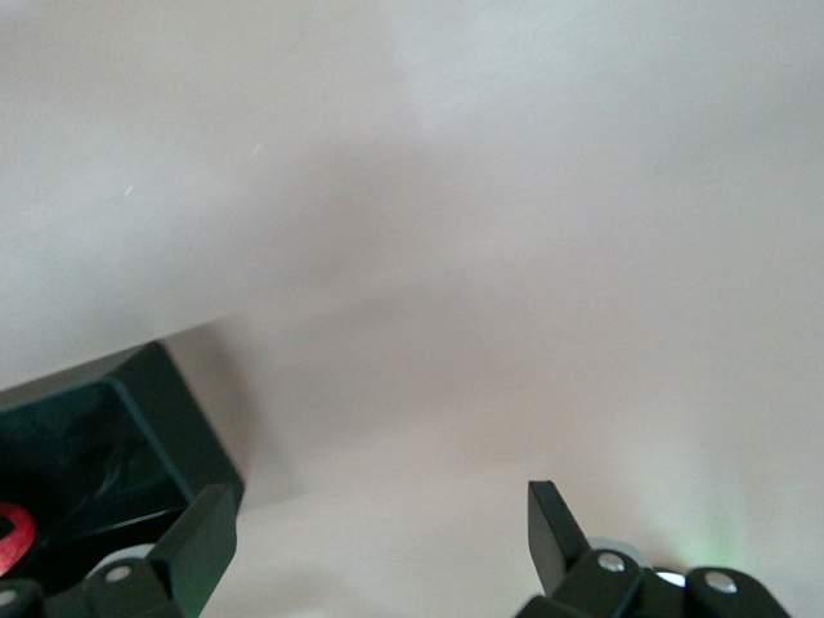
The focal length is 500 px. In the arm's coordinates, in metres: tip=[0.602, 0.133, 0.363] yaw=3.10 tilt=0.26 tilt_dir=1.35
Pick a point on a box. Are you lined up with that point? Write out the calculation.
Box: pixel (155, 412)
Where the gripper would land: (417, 239)
Offset right in the picture ≈ -0.255 m
Offset up in the picture ≈ -0.152 m
Picture right, in the arm's axes = (cos(yaw), sin(yaw)) = (cos(3.10), sin(3.10)) = (-0.999, 0.042)
Picture up, in the arm's axes = (-sin(yaw), cos(yaw)) = (-0.042, -0.999)
Move = offset right × picture right + offset up × picture up = -0.255 × (-0.999, 0.042) + (-0.152) × (-0.042, -0.999) = (0.261, 0.141) m
Target = tip + move = (0.602, 0.133) + (0.261, 0.141) = (0.863, 0.274) m
Length of the move = √(0.261² + 0.141²) = 0.297 m
Lined up (within 0.02 m)? 0.297 ≥ 0.02, so no
